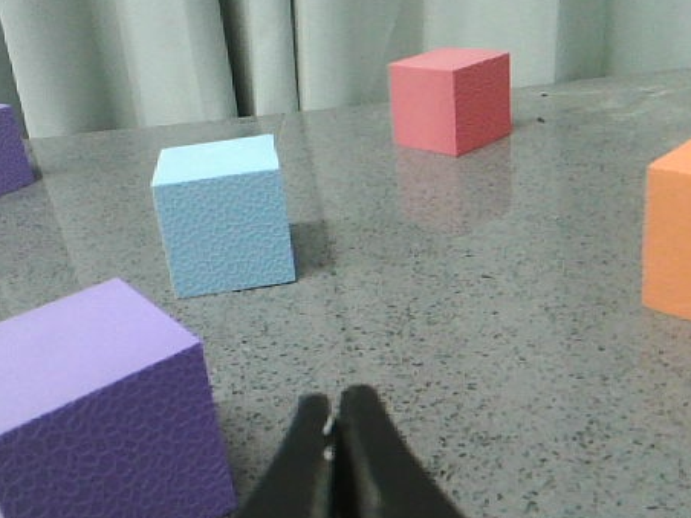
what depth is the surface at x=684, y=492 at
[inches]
8.8 inches

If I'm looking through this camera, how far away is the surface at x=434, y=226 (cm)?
41.6 centimeters

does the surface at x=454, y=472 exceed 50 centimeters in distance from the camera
nope

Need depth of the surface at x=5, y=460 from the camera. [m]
0.183 meters

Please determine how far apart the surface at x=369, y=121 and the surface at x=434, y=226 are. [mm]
235 millimeters

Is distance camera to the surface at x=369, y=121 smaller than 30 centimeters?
nope

